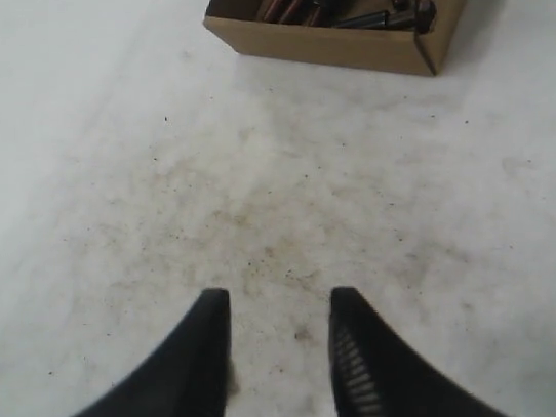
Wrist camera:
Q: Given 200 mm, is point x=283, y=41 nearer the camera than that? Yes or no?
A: No
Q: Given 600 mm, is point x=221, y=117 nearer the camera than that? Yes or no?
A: Yes
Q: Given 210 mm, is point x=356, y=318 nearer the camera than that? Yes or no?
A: Yes
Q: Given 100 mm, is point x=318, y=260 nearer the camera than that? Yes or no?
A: No
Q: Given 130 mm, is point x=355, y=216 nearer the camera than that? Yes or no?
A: No
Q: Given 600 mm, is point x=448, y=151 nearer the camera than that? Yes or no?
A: Yes
